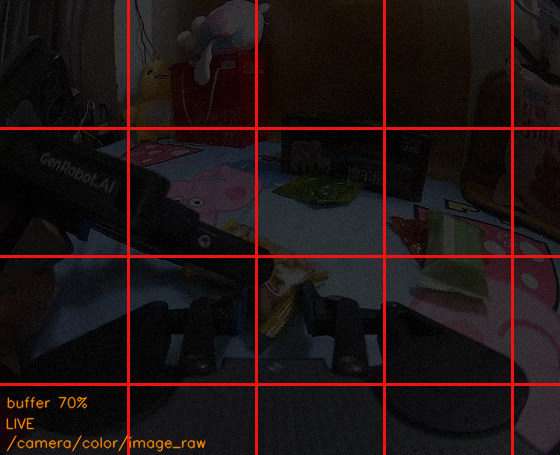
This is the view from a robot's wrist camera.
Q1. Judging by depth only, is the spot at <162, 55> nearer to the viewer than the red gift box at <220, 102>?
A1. no

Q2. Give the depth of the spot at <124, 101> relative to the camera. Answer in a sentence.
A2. The image puts the spot at <124, 101> at a depth of 67 cm.

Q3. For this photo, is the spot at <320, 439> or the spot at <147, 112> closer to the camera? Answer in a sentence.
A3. In the comparison between the spot at <320, 439> and the spot at <147, 112>, the closer to the camera is the spot at <320, 439>.

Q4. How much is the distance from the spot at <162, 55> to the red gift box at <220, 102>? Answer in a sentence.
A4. The Euclidean distance from the spot at <162, 55> to the red gift box at <220, 102> measures 43 cm.

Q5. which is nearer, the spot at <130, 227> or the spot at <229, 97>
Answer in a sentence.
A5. Out of the spot at <130, 227> and the spot at <229, 97>, closest to the camera is the spot at <130, 227>.

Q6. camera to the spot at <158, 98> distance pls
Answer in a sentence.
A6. The spot at <158, 98> sits 52 cm from the camera.

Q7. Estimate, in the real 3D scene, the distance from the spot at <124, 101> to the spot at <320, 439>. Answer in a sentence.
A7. The spot at <124, 101> and the spot at <320, 439> sit about 91 cm from each other.

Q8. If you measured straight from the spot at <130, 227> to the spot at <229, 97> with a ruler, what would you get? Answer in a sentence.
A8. The 3D distance between the spot at <130, 227> and the spot at <229, 97> comes to 47 cm.

